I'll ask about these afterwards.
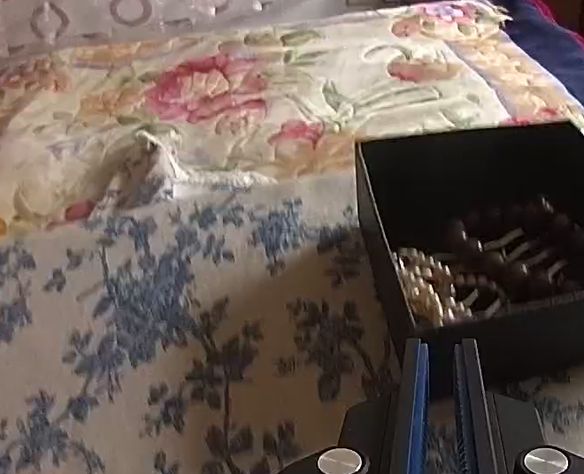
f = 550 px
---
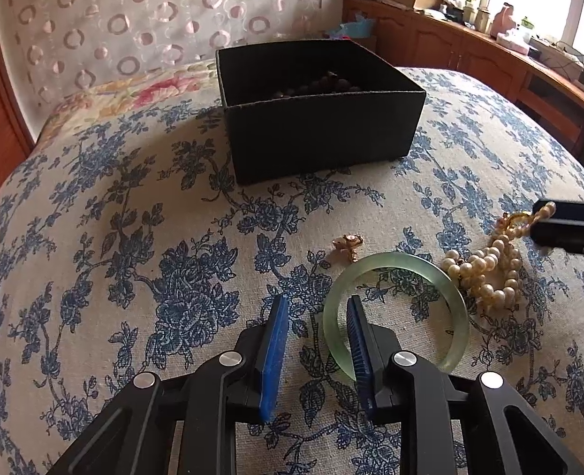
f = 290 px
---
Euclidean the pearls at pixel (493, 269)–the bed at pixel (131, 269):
21 cm.
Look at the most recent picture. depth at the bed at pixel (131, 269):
14 cm.
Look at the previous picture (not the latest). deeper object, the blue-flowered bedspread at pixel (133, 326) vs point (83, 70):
Point (83, 70).
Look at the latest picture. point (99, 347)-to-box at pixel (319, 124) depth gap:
4 cm.
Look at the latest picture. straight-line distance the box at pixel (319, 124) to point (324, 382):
13 cm.
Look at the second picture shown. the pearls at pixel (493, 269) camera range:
14 cm.
